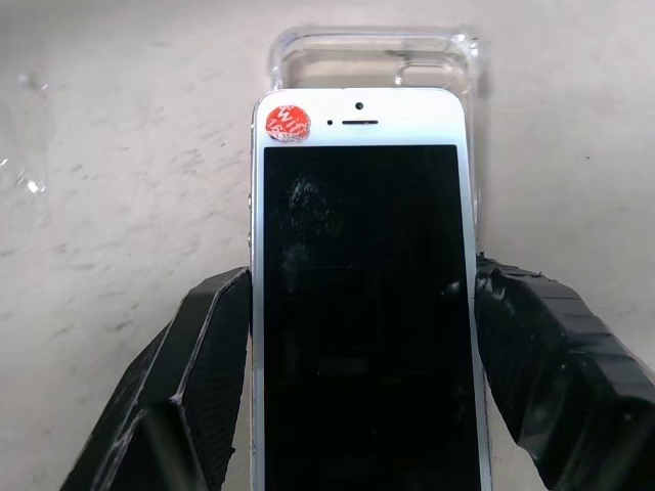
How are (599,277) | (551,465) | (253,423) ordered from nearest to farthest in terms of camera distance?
(551,465), (253,423), (599,277)

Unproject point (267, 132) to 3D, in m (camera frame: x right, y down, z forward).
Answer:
(-0.014, -0.029, 0.104)

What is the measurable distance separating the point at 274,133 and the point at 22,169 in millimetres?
74

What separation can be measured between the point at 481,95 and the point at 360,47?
0.039 metres

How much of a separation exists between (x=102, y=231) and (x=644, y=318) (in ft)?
0.502

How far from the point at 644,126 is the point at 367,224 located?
9.2 centimetres

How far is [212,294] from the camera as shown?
7.8 centimetres

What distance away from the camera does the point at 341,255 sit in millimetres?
98

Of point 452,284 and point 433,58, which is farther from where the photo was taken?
point 433,58

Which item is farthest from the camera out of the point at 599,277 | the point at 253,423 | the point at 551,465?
the point at 599,277

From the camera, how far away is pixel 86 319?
4.31 inches

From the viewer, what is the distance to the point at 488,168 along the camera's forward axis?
0.116 m

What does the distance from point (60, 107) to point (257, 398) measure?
100 mm

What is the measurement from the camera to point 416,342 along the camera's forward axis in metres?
0.093

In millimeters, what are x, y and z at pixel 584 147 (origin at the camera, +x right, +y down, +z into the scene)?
(78, -29, 118)

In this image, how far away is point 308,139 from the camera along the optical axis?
0.104 metres

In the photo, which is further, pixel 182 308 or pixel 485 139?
pixel 485 139

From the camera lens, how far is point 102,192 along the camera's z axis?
4.49 inches

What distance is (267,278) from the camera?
0.097 metres

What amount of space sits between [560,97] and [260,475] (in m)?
0.131

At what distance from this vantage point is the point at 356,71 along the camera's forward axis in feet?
0.392

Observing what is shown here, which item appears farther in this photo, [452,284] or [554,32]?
[554,32]

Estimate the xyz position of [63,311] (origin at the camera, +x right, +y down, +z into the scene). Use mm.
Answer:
(-70, 18, 110)
